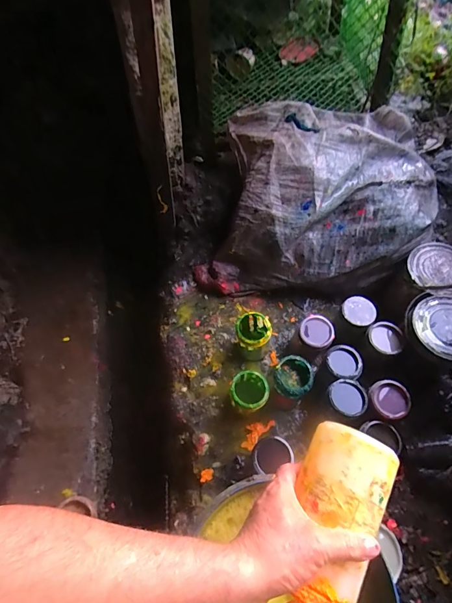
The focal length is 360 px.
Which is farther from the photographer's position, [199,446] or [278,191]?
[278,191]

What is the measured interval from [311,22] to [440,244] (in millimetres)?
1344

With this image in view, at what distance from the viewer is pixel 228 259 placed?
3.890ft

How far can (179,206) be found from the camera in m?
1.33

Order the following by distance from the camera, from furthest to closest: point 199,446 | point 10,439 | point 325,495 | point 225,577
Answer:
point 10,439 → point 199,446 → point 325,495 → point 225,577

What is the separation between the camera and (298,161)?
42.68 inches

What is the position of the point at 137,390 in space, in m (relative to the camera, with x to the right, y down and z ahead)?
(-0.347, 0.349, 1.411)

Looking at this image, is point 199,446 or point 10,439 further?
point 10,439

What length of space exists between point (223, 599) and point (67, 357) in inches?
47.82

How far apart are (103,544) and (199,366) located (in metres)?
0.78

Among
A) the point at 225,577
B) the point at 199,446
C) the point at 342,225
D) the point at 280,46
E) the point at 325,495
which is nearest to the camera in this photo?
the point at 225,577

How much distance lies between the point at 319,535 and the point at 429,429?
79.0cm

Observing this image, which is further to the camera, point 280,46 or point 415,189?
point 280,46

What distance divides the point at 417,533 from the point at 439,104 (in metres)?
1.74

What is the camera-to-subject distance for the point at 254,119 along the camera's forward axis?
3.982 feet

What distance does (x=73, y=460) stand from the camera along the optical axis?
3.908 feet

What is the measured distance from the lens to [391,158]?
3.714 feet

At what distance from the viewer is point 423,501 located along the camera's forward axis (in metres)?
0.90

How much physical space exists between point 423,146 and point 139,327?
4.755ft

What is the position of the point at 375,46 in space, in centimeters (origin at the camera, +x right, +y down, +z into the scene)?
(48.1, -81.9, 116.0)

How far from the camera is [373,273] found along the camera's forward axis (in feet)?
3.53

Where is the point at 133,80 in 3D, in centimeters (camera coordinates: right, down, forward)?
(-23.1, -55.3, 90.3)

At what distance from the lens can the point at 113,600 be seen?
276 millimetres
